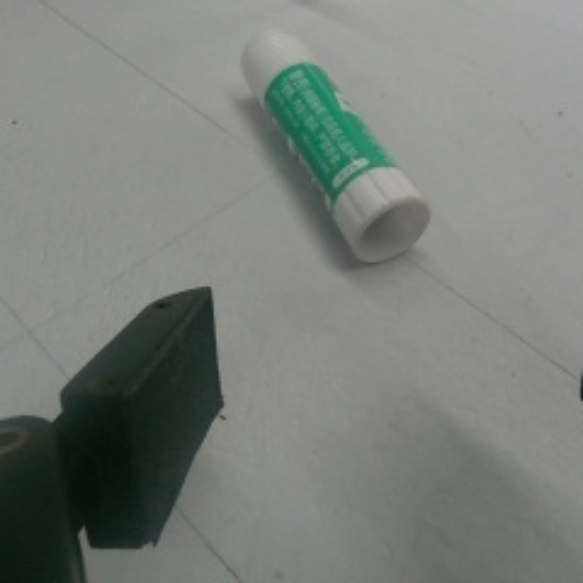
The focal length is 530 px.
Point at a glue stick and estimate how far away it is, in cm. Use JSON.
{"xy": [377, 207], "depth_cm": 14.5}
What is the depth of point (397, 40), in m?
0.24
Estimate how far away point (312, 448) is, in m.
0.13
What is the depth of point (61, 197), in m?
0.17
